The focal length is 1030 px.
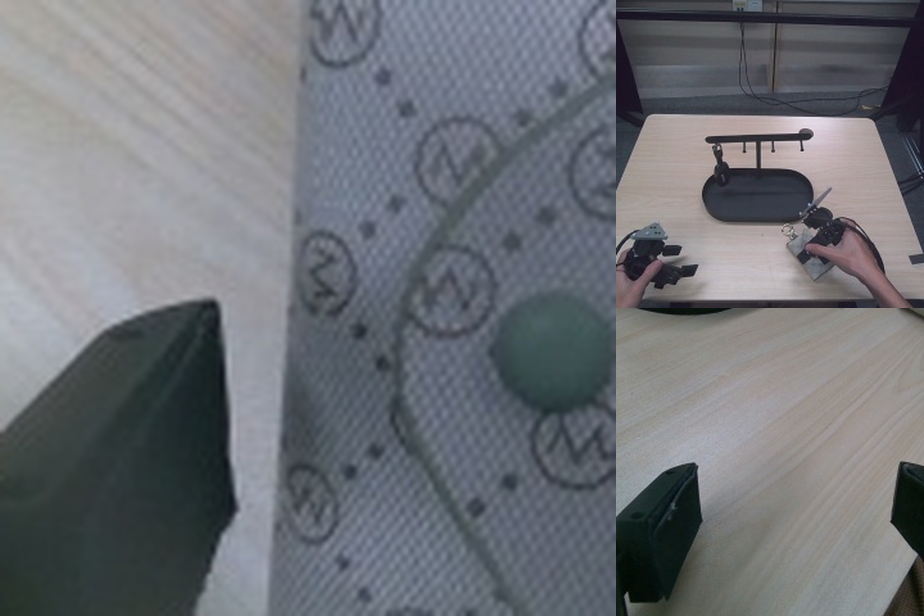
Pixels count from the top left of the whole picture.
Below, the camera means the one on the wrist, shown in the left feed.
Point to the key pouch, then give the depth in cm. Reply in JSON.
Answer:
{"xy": [613, 374], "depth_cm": 8.6}

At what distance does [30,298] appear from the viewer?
0.461 ft

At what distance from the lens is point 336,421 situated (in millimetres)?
103

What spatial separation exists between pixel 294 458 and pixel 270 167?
0.119 feet

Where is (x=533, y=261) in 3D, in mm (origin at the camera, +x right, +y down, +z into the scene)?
(19, -4, 86)

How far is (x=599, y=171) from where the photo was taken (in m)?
0.08

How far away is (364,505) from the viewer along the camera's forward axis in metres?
0.10

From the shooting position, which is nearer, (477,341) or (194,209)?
(477,341)

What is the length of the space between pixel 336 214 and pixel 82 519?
4.2cm

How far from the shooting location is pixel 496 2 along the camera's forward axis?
0.09 metres

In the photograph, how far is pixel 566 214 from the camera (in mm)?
85

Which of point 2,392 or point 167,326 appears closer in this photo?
point 167,326

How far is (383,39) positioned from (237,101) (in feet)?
0.11

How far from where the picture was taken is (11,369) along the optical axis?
143 millimetres

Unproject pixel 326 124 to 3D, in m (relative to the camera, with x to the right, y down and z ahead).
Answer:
(0.002, -0.018, 0.100)

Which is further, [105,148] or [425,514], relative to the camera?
[105,148]

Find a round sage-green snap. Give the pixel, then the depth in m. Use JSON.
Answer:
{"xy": [552, 354], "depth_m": 0.086}

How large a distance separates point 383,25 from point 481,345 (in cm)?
3.1

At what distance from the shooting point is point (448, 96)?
9.2cm
